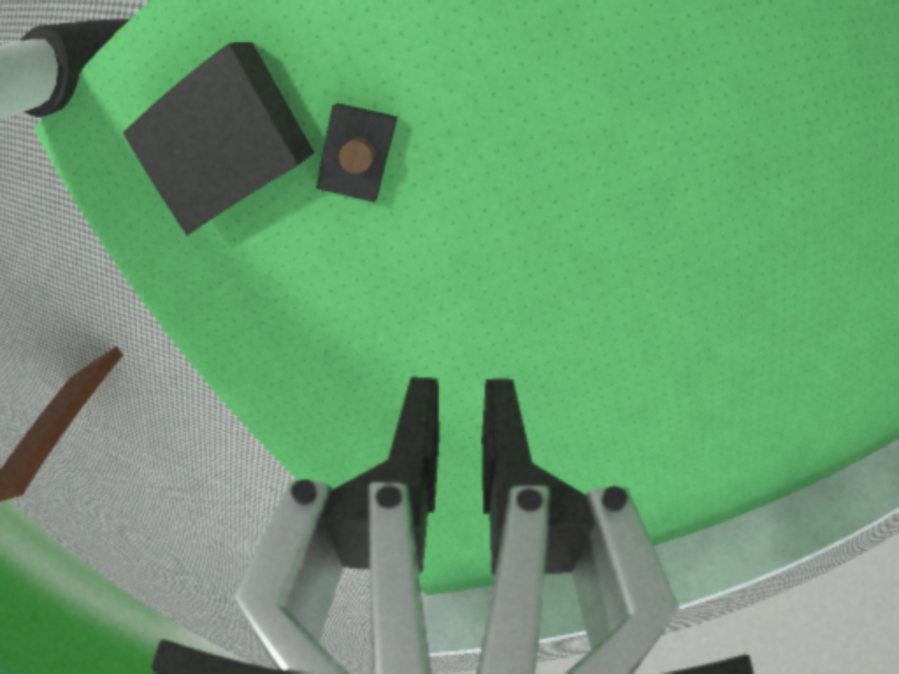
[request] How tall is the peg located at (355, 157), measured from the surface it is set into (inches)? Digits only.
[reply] 0.6
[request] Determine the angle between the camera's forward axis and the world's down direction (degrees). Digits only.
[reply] 35
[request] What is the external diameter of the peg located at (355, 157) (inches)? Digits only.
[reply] 0.9
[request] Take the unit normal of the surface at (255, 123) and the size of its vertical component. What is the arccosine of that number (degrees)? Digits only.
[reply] 0
